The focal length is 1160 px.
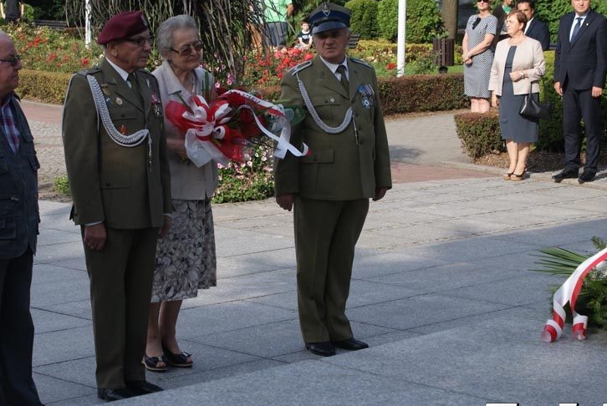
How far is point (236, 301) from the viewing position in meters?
7.34

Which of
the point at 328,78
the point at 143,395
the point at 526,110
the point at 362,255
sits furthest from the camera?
the point at 526,110

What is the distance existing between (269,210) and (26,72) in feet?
36.3

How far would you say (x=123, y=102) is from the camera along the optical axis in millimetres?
5193

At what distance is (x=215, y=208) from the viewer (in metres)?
10.8

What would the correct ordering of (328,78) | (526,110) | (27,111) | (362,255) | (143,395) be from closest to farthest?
(143,395) < (328,78) < (362,255) < (526,110) < (27,111)

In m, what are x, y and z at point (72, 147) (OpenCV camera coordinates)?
(-1.02, -0.25, 5.10)

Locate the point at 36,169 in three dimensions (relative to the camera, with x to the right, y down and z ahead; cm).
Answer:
(-117, -15, 506)

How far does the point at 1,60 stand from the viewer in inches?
185

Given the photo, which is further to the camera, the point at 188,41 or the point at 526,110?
the point at 526,110

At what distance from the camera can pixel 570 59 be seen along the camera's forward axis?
12.2 metres

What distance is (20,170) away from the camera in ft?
15.8

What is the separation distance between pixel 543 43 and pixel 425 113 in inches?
214

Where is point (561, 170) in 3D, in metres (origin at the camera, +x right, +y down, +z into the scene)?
(2.89, -0.36, 13.08)

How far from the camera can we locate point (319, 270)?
20.0ft

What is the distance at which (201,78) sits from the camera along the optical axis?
19.1 ft

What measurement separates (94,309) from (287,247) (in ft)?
12.5

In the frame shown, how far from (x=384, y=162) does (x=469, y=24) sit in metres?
8.64

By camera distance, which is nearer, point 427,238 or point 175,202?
point 175,202

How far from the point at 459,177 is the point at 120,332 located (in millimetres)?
8048

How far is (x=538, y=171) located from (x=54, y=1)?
26.6 m

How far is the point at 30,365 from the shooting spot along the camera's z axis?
5.03 m

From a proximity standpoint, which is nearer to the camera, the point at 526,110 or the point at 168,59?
the point at 168,59
